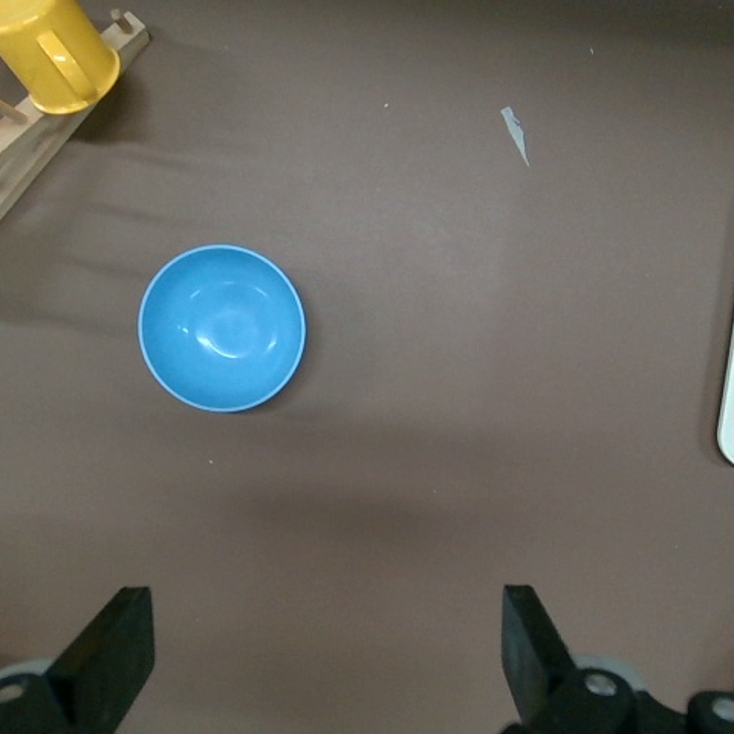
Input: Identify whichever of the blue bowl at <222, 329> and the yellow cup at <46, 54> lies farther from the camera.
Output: the blue bowl
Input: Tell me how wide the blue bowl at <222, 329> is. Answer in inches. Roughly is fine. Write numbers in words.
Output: five inches
